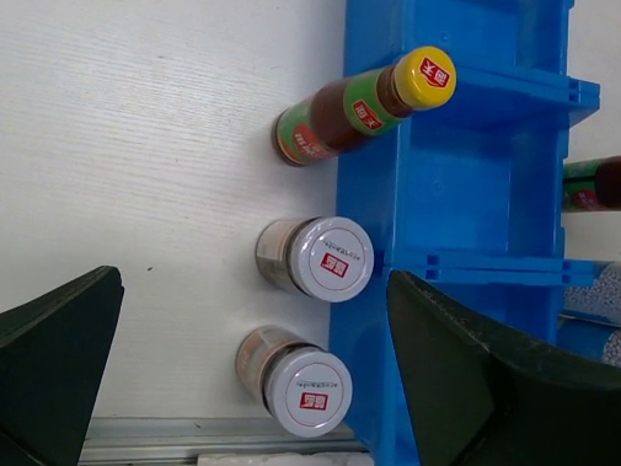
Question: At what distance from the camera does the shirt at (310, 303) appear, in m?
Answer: I can't see the shirt here.

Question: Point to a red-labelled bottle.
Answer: (342, 127)

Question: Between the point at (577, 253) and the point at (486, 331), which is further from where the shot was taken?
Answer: Seen from the camera, of the point at (486, 331) and the point at (577, 253) the further one is the point at (577, 253).

